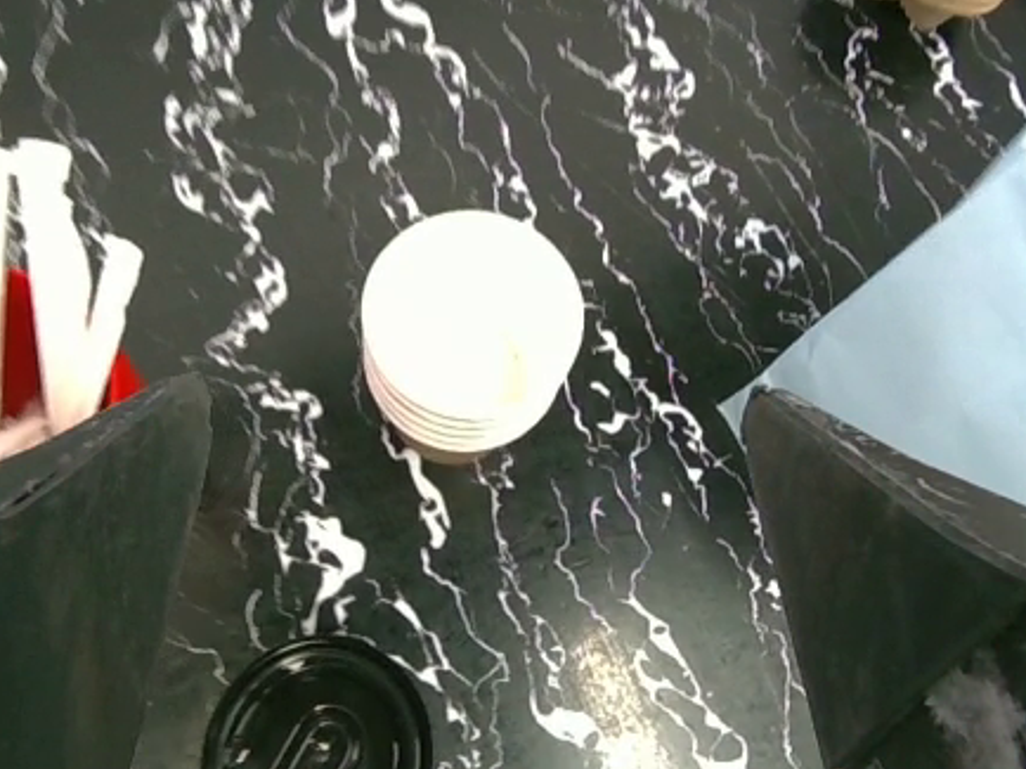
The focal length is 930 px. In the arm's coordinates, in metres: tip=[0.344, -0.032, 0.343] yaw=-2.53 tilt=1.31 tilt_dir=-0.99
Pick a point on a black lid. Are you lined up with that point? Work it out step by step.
Black lid: pixel (317, 739)
Spot straight below the gripper: (417, 615)
Offset right in the image ≈ -0.039 m
Offset up in the image ≈ -0.054 m
Image right, in the arm's axes = (cos(yaw), sin(yaw)) = (cos(-2.53), sin(-2.53)) = (-0.819, -0.574)
Image up, in the arm's axes = (-sin(yaw), cos(yaw)) = (0.574, -0.819)
Move = offset right × image right + offset up × image up = -0.039 × (-0.819, -0.574) + (-0.054) × (0.574, -0.819) = (0.001, 0.067) m
Goal = tip + move = (0.344, -0.032) + (0.001, 0.067) = (0.345, 0.035) m
Length of the move = √(0.001² + 0.067²) = 0.067 m
Lined up (within 0.02 m)? 0.067 ≥ 0.02, so no
